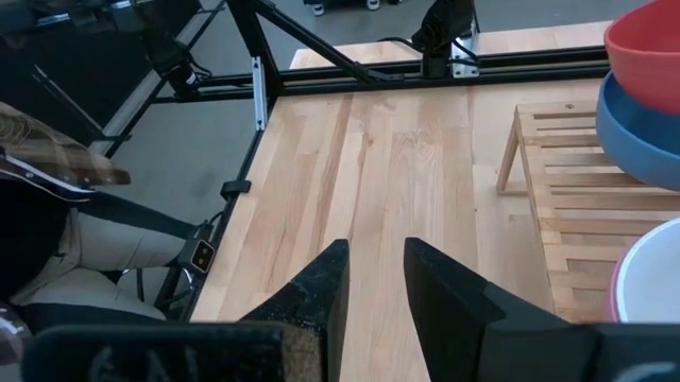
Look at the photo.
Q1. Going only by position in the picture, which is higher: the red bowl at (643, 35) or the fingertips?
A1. the red bowl at (643, 35)

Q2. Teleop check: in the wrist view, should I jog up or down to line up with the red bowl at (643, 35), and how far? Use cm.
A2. 8.1 up

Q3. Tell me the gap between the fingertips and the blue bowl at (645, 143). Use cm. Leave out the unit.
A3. 28.0

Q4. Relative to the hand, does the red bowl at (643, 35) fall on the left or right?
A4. right

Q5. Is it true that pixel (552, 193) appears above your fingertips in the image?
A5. yes

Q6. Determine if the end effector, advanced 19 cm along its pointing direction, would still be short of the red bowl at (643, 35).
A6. yes

